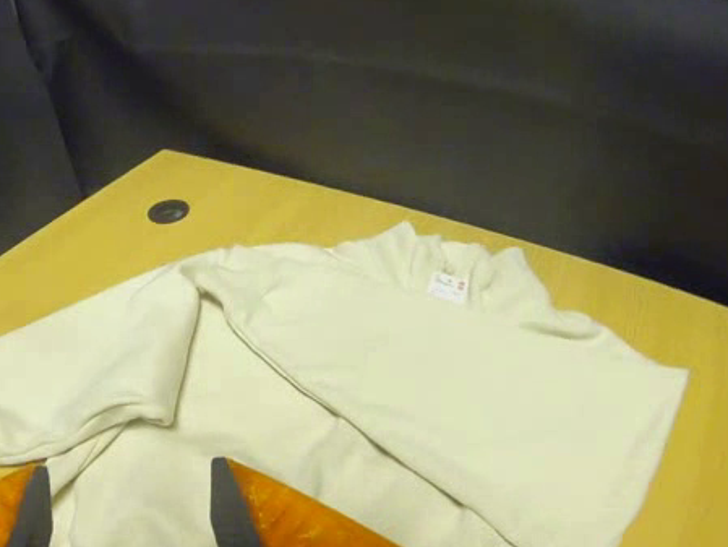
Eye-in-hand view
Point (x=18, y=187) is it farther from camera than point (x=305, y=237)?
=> yes
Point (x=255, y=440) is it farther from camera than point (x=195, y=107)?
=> no
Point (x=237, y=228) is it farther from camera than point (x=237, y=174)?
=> no
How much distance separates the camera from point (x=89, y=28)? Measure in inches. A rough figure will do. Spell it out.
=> twenty-six inches
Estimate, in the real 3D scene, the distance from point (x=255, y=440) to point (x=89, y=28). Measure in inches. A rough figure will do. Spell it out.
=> twenty-nine inches
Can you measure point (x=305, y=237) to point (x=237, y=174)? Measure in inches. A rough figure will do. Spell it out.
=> eight inches
